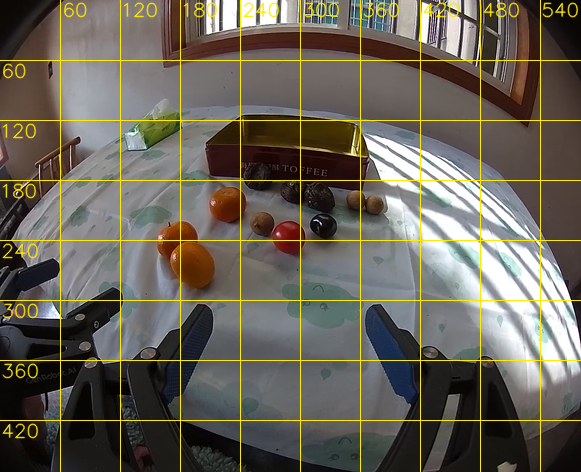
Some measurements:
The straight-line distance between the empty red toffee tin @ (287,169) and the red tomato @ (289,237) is 13 centimeters.
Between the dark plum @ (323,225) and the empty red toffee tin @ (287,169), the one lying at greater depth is the empty red toffee tin.
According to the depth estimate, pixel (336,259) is 21 centimeters from the camera.
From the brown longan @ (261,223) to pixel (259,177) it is 9 centimeters.
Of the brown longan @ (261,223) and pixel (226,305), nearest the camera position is pixel (226,305).
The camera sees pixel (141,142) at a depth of 40 centimeters.
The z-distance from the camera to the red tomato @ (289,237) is 20 centimeters.
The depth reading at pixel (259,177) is 28 centimeters.
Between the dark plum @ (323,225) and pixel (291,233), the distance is 4 centimeters.
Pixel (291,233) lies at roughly 20 centimeters from the camera.
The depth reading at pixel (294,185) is 26 centimeters.
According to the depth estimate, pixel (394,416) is 11 centimeters from the camera.
